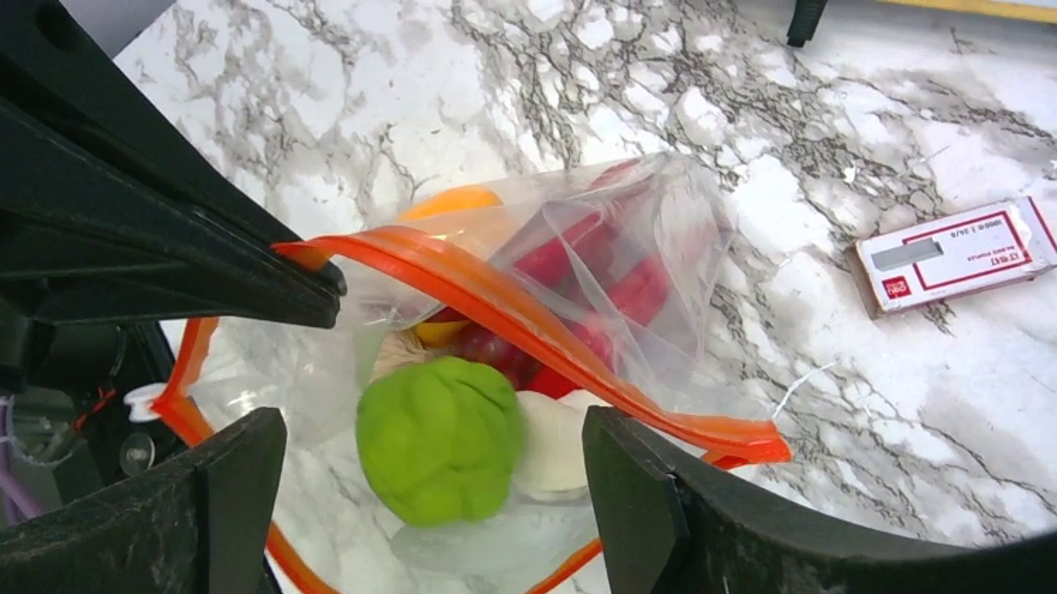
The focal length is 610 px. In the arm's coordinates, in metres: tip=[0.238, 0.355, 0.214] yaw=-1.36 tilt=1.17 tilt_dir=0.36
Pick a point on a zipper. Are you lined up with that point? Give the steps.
Zipper: at (496, 282)
Going straight down, the gripper lands at: (529, 454)
Offset right in the image ≈ 0.018 m (as if seen from straight overhead; perspective puts the point's pixel left of the landing spot)
Offset up in the image ≈ 0.031 m
Image right, in the arm's axes = (cos(yaw), sin(yaw)) = (cos(-1.36), sin(-1.36)) = (0.209, -0.978)
Image up, in the arm's axes = (-sin(yaw), cos(yaw)) = (0.978, 0.209)
Move = offset right · image right + offset up · image up = 0.018 · (0.209, -0.978) + 0.031 · (0.978, 0.209) = (0.034, -0.011) m
Target = tip + move = (0.238, 0.355) + (0.034, -0.011) = (0.272, 0.344) m
Length of the move = √(0.034² + (-0.011)²) = 0.036 m
Lined up (within 0.02 m)? 0.036 ≥ 0.02, so no
